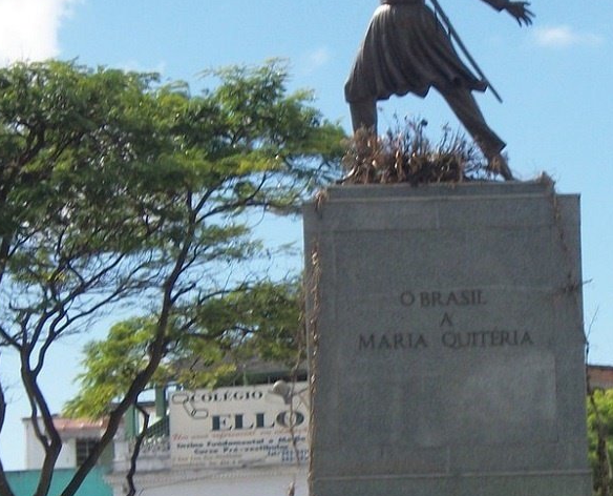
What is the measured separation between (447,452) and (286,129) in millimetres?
9808

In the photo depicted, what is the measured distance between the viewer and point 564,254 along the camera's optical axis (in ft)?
43.3

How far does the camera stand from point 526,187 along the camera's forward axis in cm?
1336

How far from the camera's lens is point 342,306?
13166 mm

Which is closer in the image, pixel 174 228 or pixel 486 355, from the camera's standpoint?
pixel 486 355

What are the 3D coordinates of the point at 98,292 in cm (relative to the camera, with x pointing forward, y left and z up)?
(2244, 240, -52)

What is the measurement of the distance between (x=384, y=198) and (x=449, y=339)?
109 cm

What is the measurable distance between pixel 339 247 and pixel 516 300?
4.16ft

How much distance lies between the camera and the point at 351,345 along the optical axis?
13.1 metres

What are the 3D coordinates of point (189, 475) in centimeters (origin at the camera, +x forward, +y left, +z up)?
(5310, 322, -625)

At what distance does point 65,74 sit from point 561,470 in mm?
10484

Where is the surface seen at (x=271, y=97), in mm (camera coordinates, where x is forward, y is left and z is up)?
(22520, 403, 1744)

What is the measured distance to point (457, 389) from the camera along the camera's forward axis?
13.0 m

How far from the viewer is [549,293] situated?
1314cm

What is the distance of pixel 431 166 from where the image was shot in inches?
532

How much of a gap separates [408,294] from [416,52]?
2.08 m

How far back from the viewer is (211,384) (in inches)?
965

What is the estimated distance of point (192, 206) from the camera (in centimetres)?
2220

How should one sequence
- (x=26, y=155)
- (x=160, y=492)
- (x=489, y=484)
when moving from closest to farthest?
1. (x=489, y=484)
2. (x=26, y=155)
3. (x=160, y=492)

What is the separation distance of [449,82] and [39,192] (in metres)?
8.01

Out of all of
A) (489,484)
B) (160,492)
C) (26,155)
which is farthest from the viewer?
(160,492)

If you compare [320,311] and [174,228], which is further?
[174,228]

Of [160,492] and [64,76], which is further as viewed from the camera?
[160,492]
